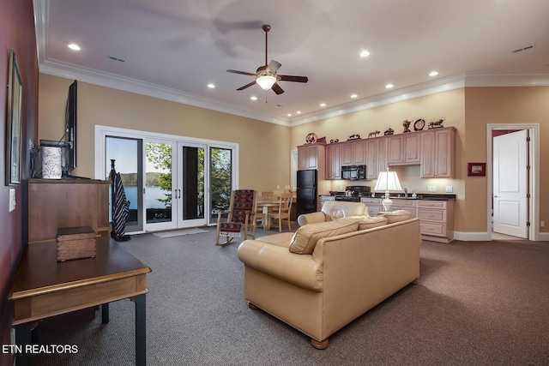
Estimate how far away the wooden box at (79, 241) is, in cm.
150.5
